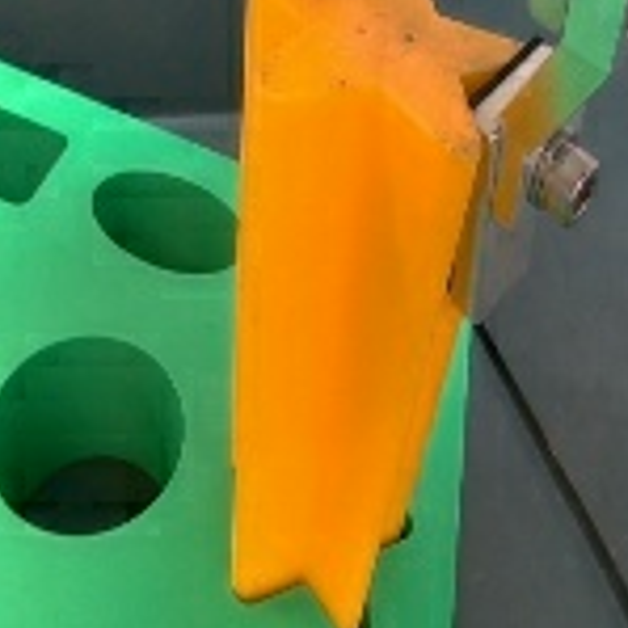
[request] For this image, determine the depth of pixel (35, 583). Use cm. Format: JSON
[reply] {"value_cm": 16.7}
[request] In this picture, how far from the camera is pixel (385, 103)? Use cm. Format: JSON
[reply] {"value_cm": 10.2}
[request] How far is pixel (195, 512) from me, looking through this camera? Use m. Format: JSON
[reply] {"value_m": 0.185}
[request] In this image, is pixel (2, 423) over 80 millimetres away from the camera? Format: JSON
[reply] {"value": true}
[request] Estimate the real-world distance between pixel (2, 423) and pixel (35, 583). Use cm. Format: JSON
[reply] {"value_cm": 4.8}
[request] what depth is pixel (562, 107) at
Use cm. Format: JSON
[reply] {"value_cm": 10.4}
